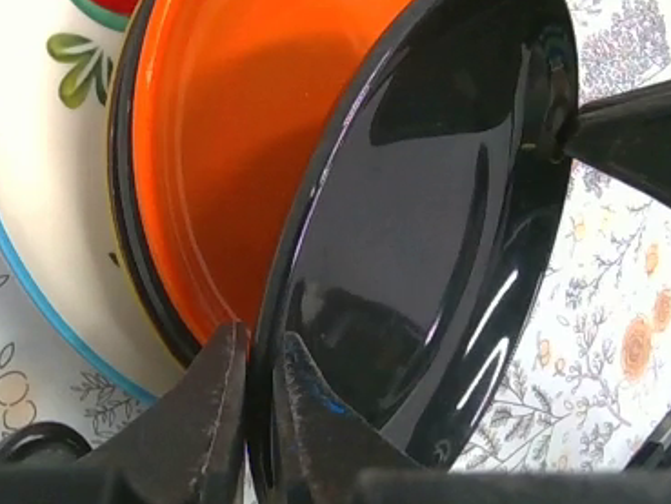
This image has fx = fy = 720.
### Range to pixel (211,124), in meters? Reply in plain English.
About 0.173 m.

### Estimate how far pixel (62,135) lies from pixel (140,426) in the physical scene. I need it in meters. Reply in plain English.
Somewhere around 0.097 m.

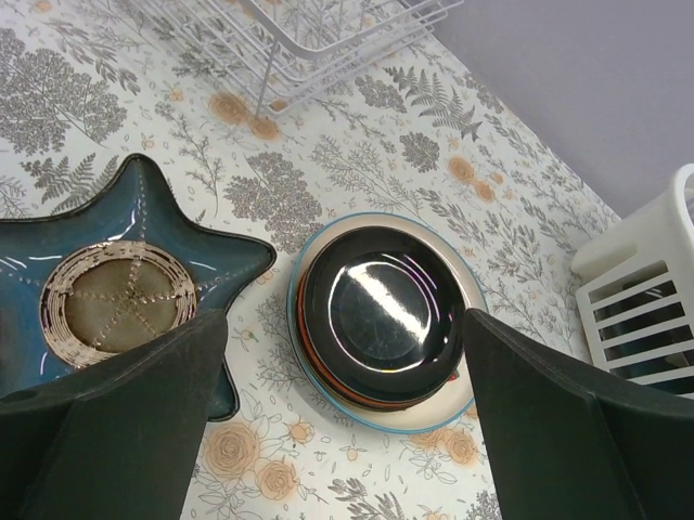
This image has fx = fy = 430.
### Range to pixel (392,238), in meters? Reply in plain English.
About 0.379 m.

### Estimate how far pixel (476,371) lies from pixel (666,108) in the physical scene. I need it in meters. Reply in plain English.
Somewhere around 0.603 m.

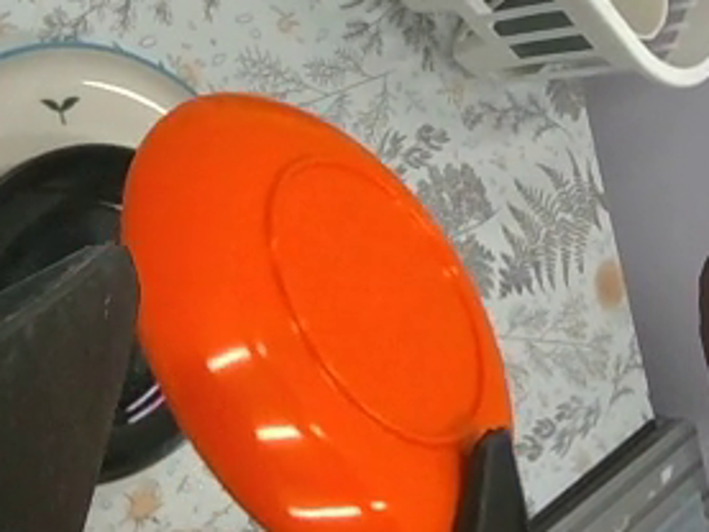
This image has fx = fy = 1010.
### Range to pixel (241,124), in meters? Reply in plain English.
About 0.279 m.

### Estimate how far pixel (341,205) lies from pixel (213,254) in the physical scene. I need it in meters. Reply in plain English.
Somewhere around 0.055 m.

